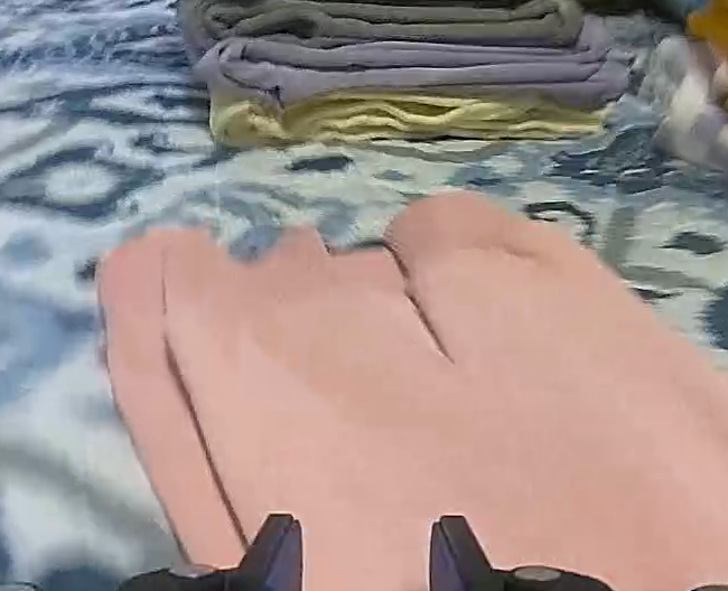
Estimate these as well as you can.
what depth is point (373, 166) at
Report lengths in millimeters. I'd estimate 446 millimeters.
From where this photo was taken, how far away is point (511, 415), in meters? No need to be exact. 0.25 meters or so.
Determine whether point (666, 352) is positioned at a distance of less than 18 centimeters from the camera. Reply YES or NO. NO
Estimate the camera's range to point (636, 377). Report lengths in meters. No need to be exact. It's roughly 0.27 meters from the lens.
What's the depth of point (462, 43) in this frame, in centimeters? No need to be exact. Roughly 49 centimeters from the viewpoint.
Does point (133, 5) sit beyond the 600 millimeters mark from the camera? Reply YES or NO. YES
